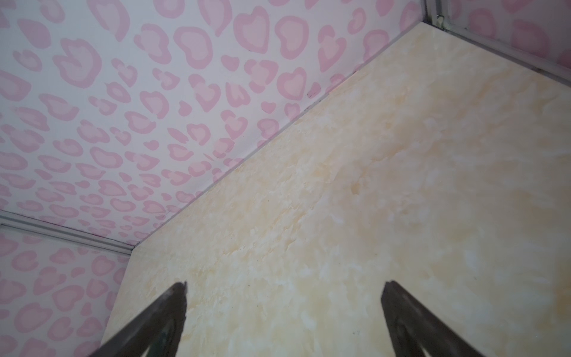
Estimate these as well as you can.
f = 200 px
Between pixel 248,261 and pixel 314,70, the nearer to the camera turns out to be pixel 248,261.
As the crow flies, pixel 445,83 to pixel 248,261 is 42.7 centimeters.
Of pixel 346,261 and pixel 139,186, the one in front from the camera's view is pixel 346,261.
Measured from the camera, the farther of pixel 165,95 and pixel 445,83 is pixel 165,95.
From where the picture was taken, pixel 301,147 is about 43.7 centimeters away.
